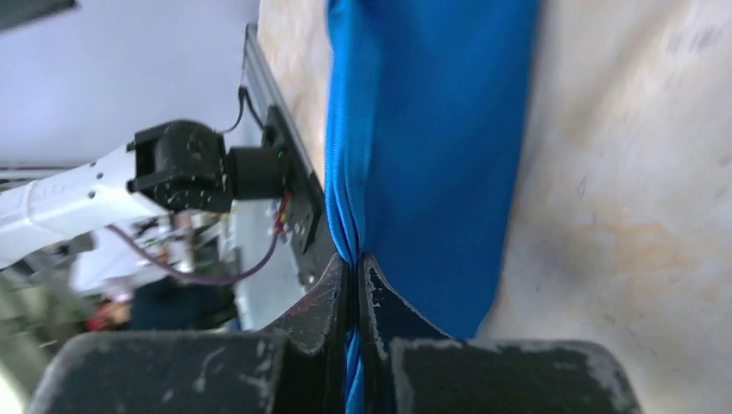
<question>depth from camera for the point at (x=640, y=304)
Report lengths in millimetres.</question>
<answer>about 123 mm</answer>
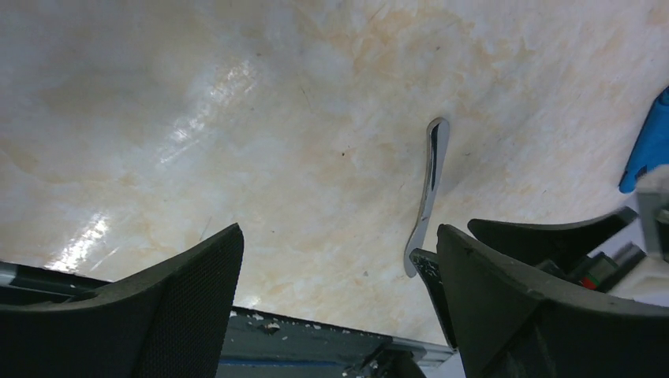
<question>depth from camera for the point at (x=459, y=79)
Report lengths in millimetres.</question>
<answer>about 242 mm</answer>
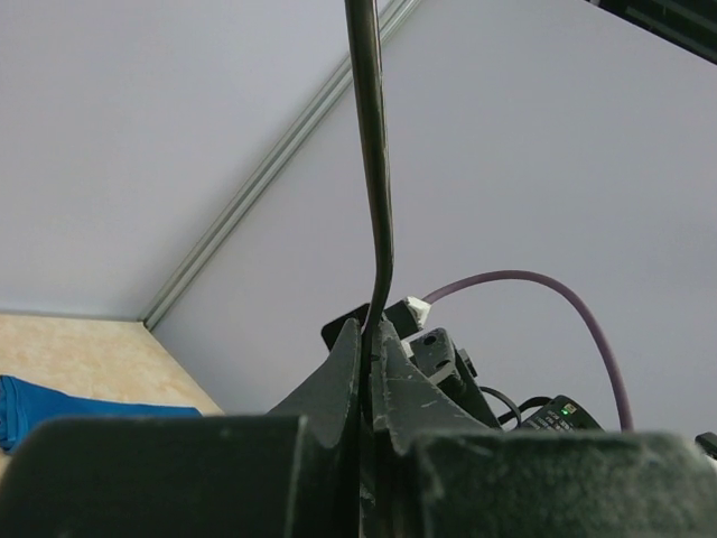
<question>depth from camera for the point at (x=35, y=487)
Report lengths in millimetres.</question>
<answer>about 31 mm</answer>
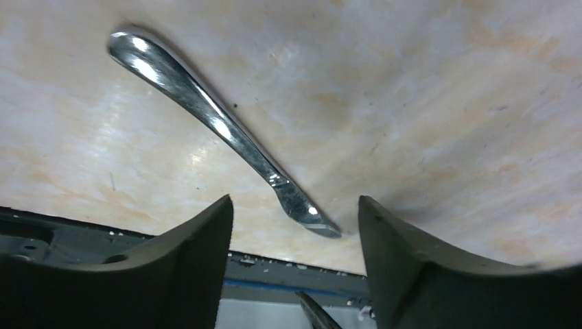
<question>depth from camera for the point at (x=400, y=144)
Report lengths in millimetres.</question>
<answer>about 177 mm</answer>
